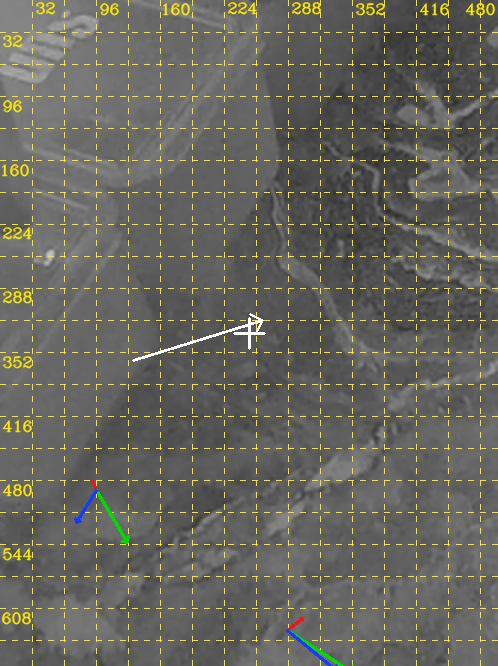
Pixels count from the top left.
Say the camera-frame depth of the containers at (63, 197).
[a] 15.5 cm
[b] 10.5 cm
[b]
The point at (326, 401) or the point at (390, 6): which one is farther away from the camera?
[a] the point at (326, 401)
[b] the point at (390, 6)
[b]
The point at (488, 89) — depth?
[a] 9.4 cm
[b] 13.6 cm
[b]
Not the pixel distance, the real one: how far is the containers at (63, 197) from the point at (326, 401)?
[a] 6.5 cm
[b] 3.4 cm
[b]
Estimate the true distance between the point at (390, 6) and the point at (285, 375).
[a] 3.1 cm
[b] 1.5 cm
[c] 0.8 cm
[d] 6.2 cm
[d]
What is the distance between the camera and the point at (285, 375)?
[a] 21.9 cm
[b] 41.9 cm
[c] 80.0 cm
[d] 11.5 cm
[d]
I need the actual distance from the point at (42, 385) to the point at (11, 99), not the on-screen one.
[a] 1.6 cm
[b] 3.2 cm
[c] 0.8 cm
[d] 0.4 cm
[b]
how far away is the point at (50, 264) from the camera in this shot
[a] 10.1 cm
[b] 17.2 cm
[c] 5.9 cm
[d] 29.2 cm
[a]
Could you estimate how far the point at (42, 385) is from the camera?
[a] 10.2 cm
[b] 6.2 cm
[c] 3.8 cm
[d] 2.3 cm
[a]
